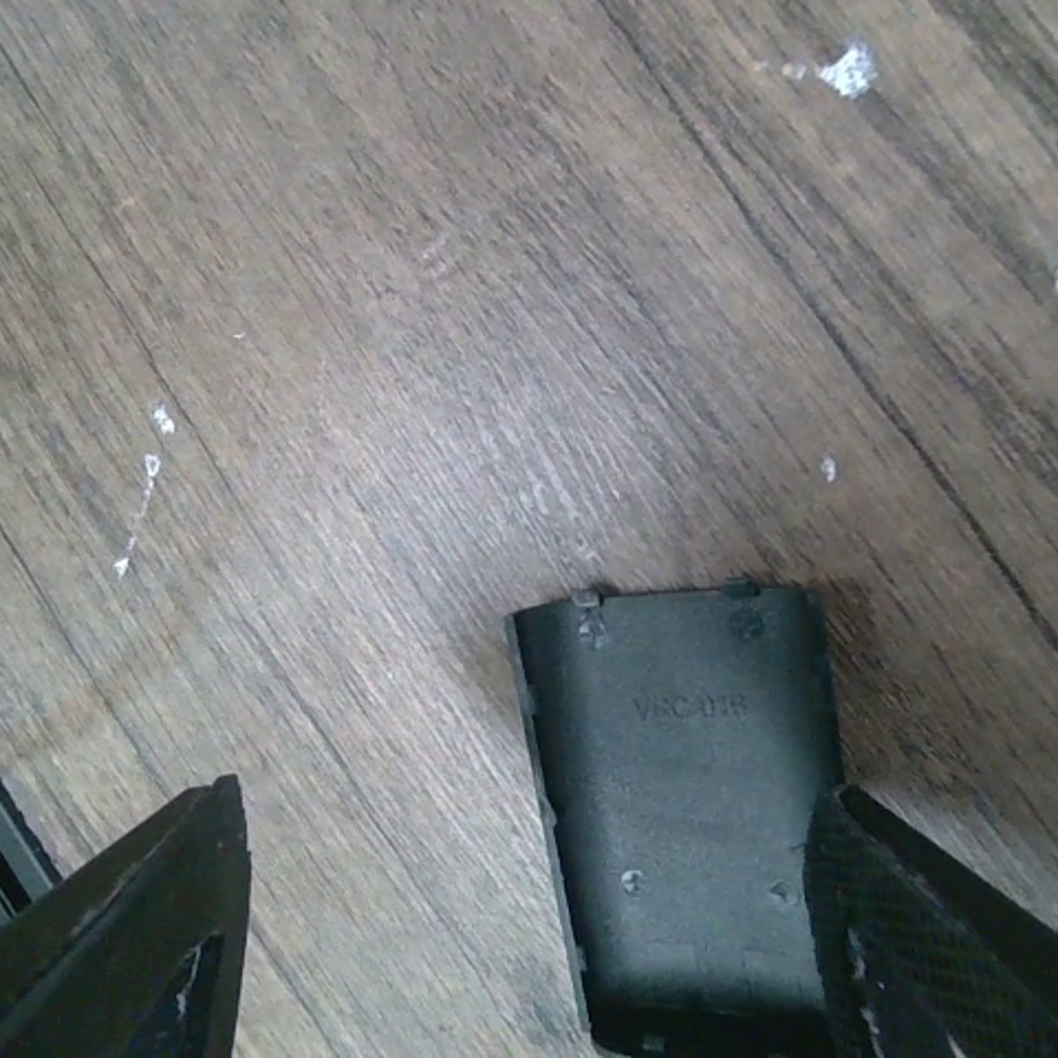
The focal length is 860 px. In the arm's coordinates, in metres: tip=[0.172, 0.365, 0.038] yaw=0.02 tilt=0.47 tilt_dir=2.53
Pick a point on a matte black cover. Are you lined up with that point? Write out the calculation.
Matte black cover: pixel (695, 818)
Spot straight below the gripper: (626, 756)
Offset right in the picture ≈ 0.010 m
Offset up in the picture ≈ -0.008 m
Picture right, in the arm's axes = (cos(yaw), sin(yaw)) = (cos(0.02), sin(0.02)) = (1.000, 0.020)
Picture up, in the arm's axes = (-sin(yaw), cos(yaw)) = (-0.020, 1.000)
Move = offset right × picture right + offset up × picture up = 0.010 × (1.000, 0.020) + (-0.008) × (-0.020, 1.000) = (0.010, -0.008) m
New position = tip + move = (0.172, 0.365) + (0.010, -0.008) = (0.182, 0.357) m
Distance to move = √(0.010² + (-0.008)²) = 0.013 m
Lined up (within 0.02 m)? 0.013 < 0.02, so yes
